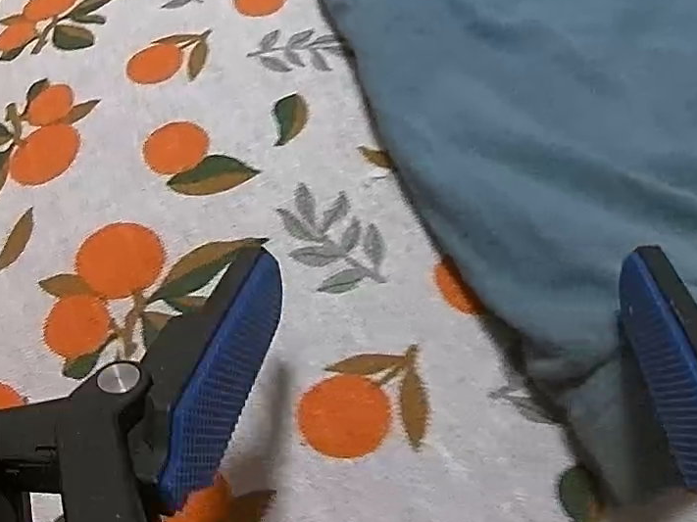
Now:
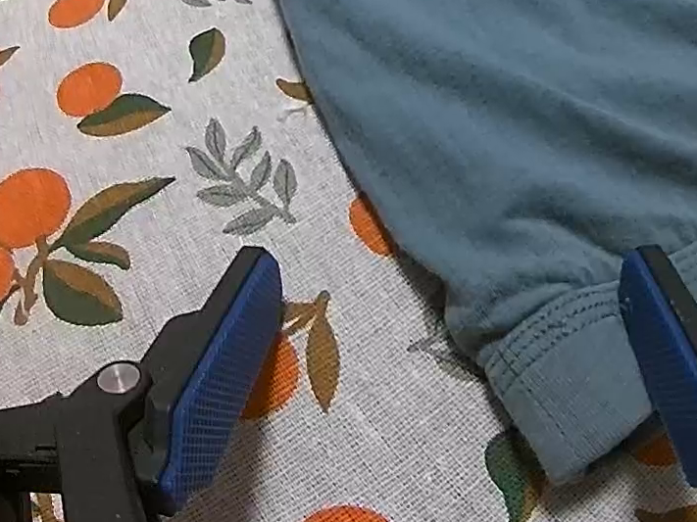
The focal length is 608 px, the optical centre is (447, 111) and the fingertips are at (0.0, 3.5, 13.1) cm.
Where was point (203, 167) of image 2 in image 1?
[294, 229]
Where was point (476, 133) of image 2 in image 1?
[545, 200]
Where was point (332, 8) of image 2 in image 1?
[413, 83]
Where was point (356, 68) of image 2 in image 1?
[435, 139]
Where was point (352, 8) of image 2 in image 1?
[431, 83]
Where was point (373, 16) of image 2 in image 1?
[451, 91]
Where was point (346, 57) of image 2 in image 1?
[425, 129]
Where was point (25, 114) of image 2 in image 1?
[112, 168]
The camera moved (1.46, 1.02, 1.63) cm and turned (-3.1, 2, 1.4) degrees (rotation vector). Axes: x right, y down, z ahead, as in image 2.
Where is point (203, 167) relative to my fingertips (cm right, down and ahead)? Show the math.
Match in image 1: (294, 229)
Lens distortion: too large to triangulate
Depth ≈ 14.1 cm
Right of the camera ≈ -6.0 cm
Down from the camera ≈ 1.4 cm
Offset = (right, down, depth) − fingertips = (-6.0, 1.4, 14.1) − (0.0, 3.5, 13.1) = (-6.0, -2.1, 1.0) cm
Between the fingers? no
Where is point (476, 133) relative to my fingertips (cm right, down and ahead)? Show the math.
Match in image 1: (545, 200)
Lens distortion: small
Without the rotation = (545, 200) rotated by (3.1, -2, -1.4) degrees = (525, 164)
Disparity in x = 525 − 476 = 49 px
Pixels from centre = 525 − 447 = 78 px
Depth = (focal length × move right − pixels from centre × move ahead) ÷ disparity = (608 × 1.46 − 78 × 1.63) ÷ 49 = (887.68 − 127.14) ÷ 49 = 760.54 ÷ 49 = 15.5 cm
Right of the camera = (x − centre x) × depth ÷ focal length = (476 − 447) × 15.5 ÷ 608 = 0.7 cm
Down from the camera = (y − centre y) × depth ÷ focal length = (133 − 111) × 15.5 ÷ 608 = 0.6 cm
Offset = (right, down, depth) − fingertips = (0.7, 0.6, 15.5) − (0.0, 3.5, 13.1) = (0.7, -2.9, 2.4) cm
Between the fingers? no
